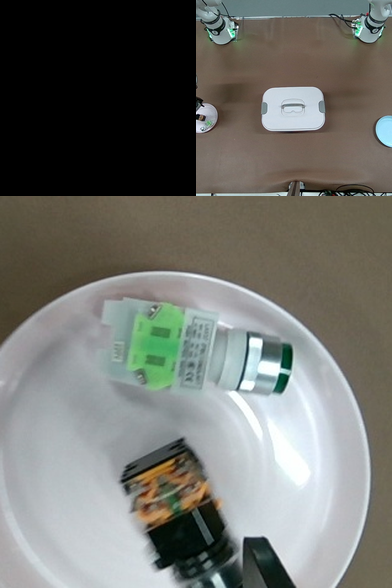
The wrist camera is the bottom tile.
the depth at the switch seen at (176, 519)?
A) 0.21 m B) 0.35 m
A) 0.21 m
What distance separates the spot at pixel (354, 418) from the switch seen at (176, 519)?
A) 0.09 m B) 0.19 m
A) 0.09 m
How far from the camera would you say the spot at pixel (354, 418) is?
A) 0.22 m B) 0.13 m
A) 0.22 m
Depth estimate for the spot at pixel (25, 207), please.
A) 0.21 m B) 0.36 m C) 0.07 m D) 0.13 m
A) 0.21 m
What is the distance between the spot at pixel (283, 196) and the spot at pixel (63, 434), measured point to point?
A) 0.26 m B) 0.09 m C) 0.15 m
C) 0.15 m
